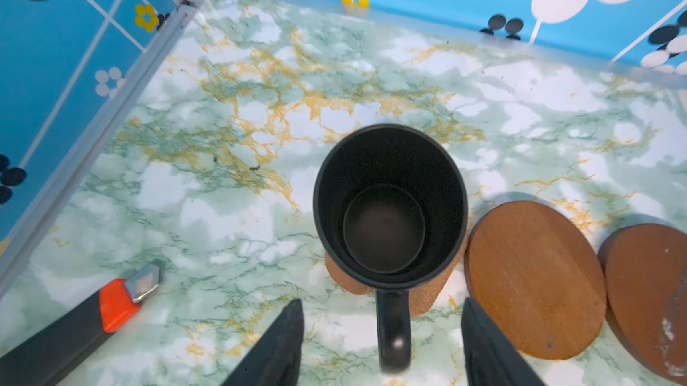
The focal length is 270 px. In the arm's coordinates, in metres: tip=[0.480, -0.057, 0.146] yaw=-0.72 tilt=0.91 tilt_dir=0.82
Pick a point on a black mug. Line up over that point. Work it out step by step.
Black mug: pixel (392, 249)
Spot straight below the gripper: (374, 306)
Offset right in the image ≈ 0.018 m
Offset up in the image ≈ 0.037 m
Image right, in the arm's axes = (cos(yaw), sin(yaw)) = (cos(-0.72), sin(-0.72)) = (0.752, -0.659)
Image up, in the arm's axes = (-sin(yaw), cos(yaw)) = (0.659, 0.752)
Move = offset right × image right + offset up × image up = 0.018 × (0.752, -0.659) + 0.037 × (0.659, 0.752) = (0.038, 0.016) m
Target = tip + move = (0.480, -0.057) + (0.038, 0.016) = (0.518, -0.041) m
Distance to move = √(0.038² + 0.016²) = 0.041 m
Lined up already (within 0.02 m)? 0.041 ≥ 0.02, so no
